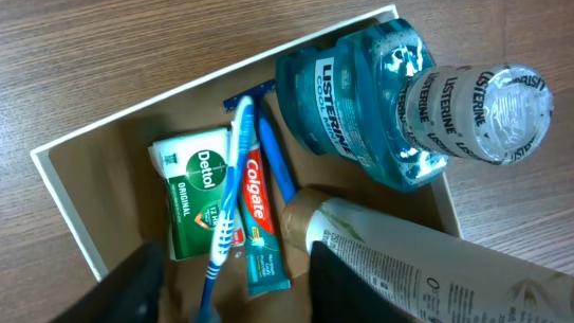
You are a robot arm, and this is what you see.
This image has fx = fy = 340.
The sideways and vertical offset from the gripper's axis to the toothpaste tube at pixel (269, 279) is 26 mm to the right and 153 mm down.
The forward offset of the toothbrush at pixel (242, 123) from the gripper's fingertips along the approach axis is 154 mm.
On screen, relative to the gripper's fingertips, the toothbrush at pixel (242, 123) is higher.
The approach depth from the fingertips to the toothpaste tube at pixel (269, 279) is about 127 mm.
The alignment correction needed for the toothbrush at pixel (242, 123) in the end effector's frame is 4 mm to the right and 28 mm down.
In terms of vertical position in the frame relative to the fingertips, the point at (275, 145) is further up.
